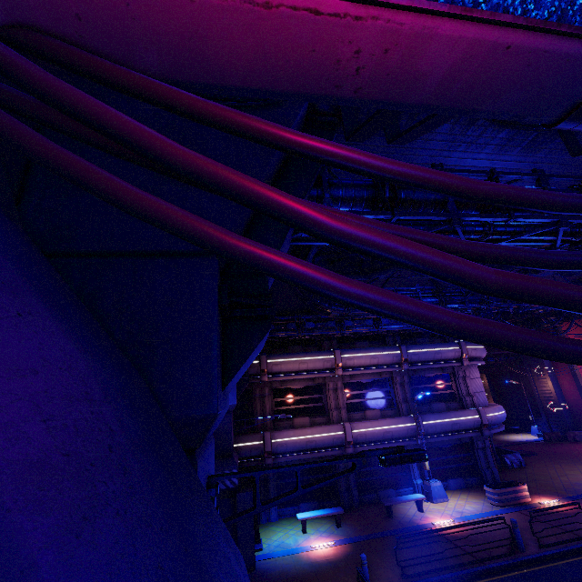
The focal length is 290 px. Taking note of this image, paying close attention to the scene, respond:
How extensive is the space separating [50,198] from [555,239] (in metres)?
9.95

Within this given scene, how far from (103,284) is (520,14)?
12.9 feet

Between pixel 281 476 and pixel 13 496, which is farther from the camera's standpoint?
pixel 281 476

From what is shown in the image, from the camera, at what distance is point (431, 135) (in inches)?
301

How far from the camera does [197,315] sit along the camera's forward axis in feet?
10.5

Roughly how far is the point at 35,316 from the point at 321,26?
80.1 inches

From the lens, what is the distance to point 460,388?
843 inches

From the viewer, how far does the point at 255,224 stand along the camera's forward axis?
14.8 ft

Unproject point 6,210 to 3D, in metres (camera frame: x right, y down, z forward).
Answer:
(-2.32, -0.66, 2.37)

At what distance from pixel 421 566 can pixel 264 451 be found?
8921 mm

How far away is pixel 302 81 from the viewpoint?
1.72m

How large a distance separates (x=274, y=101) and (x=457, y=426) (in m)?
22.6

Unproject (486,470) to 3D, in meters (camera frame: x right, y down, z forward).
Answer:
(13.15, 12.05, 19.53)

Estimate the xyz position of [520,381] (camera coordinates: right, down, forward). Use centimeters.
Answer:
(2865, 1129, 3631)

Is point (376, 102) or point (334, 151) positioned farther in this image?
point (376, 102)

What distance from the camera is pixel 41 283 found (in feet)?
5.86

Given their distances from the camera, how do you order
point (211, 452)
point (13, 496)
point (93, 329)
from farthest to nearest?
point (211, 452)
point (93, 329)
point (13, 496)

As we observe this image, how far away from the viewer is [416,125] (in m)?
4.49

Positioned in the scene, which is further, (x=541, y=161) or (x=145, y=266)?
(x=541, y=161)

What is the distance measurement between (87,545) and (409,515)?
1998 cm

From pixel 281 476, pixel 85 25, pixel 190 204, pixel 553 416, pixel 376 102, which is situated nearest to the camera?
pixel 85 25

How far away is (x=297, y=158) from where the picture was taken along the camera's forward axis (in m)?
5.10

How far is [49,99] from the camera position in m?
1.14
